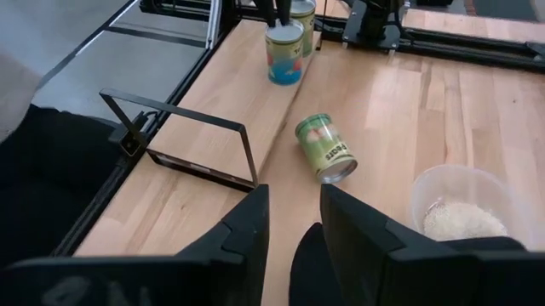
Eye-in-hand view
the green-labelled can at (334,162) breadth: 5.9 centimeters
Euclidean the green-labelled can at (334,162)–the tomato can at (283,35): 22.7 centimeters
the tomato can at (283,35) range from camera: 45.5 centimeters
true length of the green-labelled can at (334,162): 11.7 centimeters
the green-labelled can at (334,162) depth value: 41.1 centimeters
